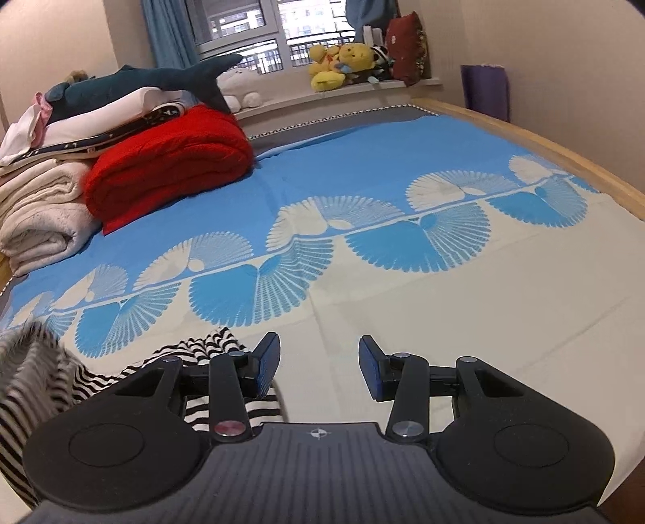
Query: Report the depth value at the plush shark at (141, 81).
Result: 77.4 cm
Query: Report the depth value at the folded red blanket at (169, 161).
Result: 77.5 cm
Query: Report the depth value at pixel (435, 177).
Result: 64.2 cm
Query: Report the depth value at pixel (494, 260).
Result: 40.2 cm
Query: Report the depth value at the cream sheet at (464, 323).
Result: 33.4 cm
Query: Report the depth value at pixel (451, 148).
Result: 76.7 cm
